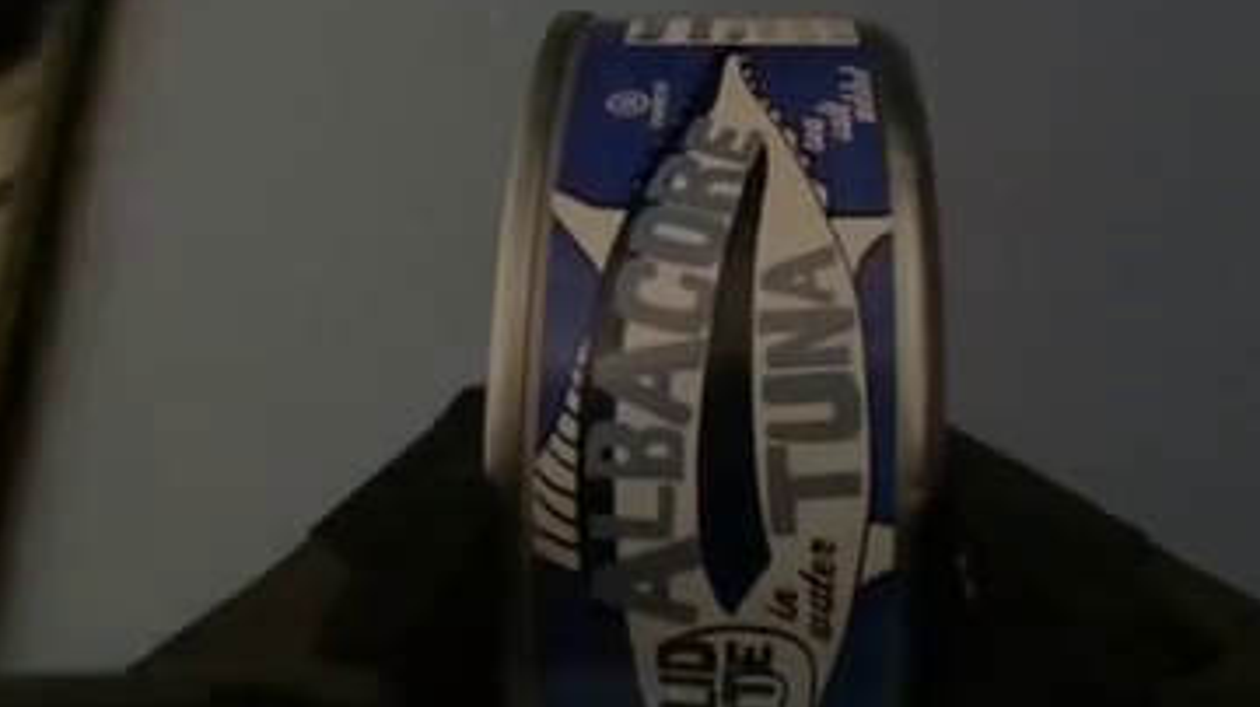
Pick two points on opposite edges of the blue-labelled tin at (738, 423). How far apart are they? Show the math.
Actual span ≈ 3.2 cm
Endpoints: (492, 408), (936, 436)
Span in the image = √((936 - 492)² + (436 - 408)²) = 445 px
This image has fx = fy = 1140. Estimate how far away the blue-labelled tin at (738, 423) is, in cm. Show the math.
Depth = focal length × actual span / span in the image = 1140 × 3.2 / 445 = 8.2 cm
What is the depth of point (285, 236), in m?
0.37
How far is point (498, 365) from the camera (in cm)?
8.4
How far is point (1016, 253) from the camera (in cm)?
24.0
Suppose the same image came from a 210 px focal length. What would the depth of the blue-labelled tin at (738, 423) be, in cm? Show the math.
Depth = focal length × actual span / span in the image = 210 × 3.2 / 445 = 1.5 cm
